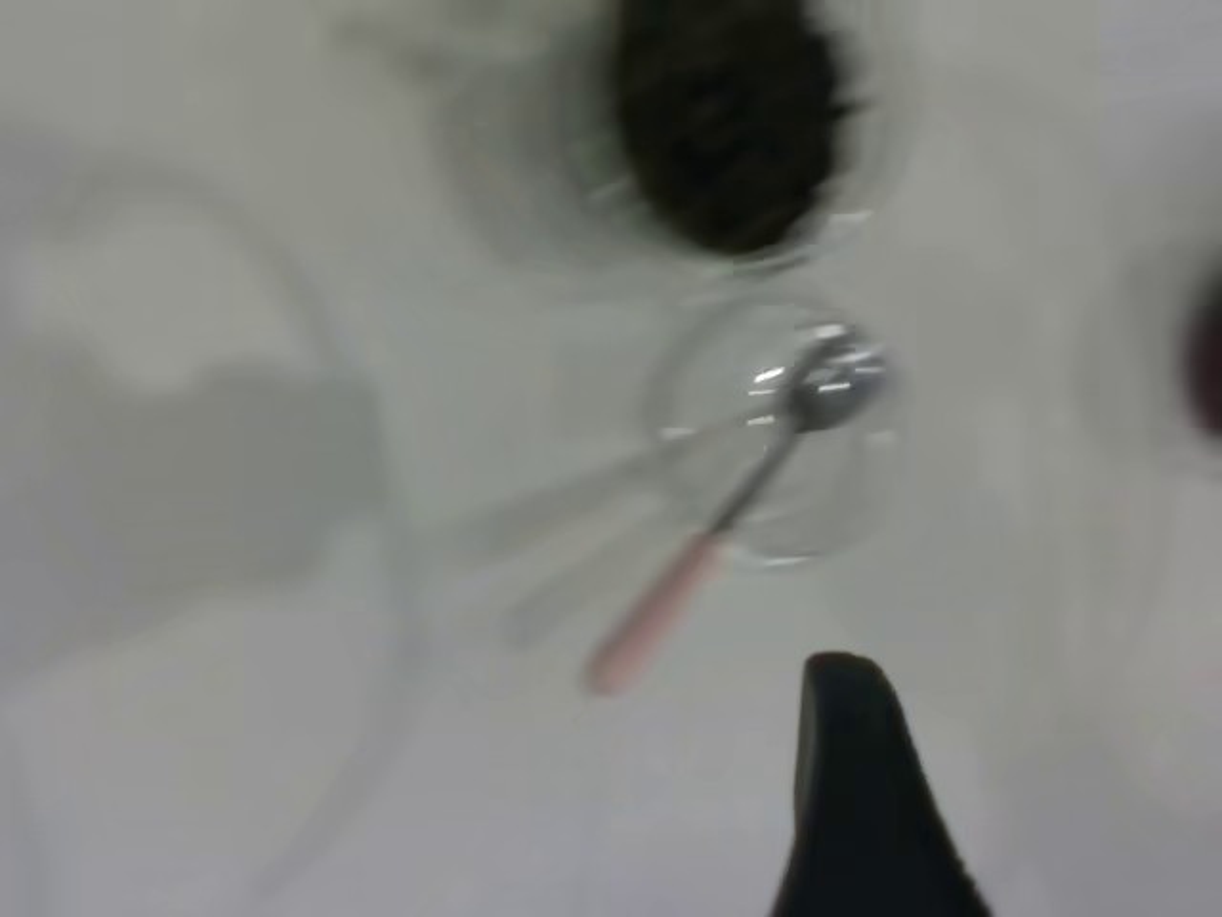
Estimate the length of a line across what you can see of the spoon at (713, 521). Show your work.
Physical size ≈ 14.4 cm
Endpoints: (589, 673), (865, 339)
Apparent size = √((865 - 589)² + (673 - 339)²) = 433 px
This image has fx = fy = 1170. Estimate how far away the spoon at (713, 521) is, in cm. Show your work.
Depth = focal length × physical size / apparent size = 1170 × 14.4 / 433 = 38.9 cm
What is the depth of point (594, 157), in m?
0.344
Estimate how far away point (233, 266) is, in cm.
30.7
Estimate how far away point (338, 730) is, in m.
0.338
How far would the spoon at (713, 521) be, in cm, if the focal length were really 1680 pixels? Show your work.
Depth = focal length × physical size / apparent size = 1680 × 14.4 / 433 = 55.9 cm
